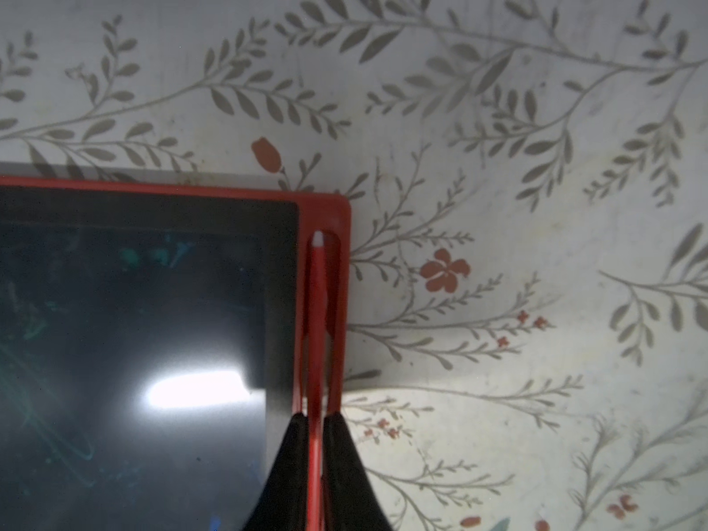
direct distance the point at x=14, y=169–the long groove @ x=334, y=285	10 cm
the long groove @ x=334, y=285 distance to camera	9 cm
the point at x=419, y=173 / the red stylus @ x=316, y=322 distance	5 cm
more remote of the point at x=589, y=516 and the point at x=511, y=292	The point at x=589, y=516
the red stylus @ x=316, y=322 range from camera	9 cm
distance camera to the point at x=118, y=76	7 cm
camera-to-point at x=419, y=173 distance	9 cm
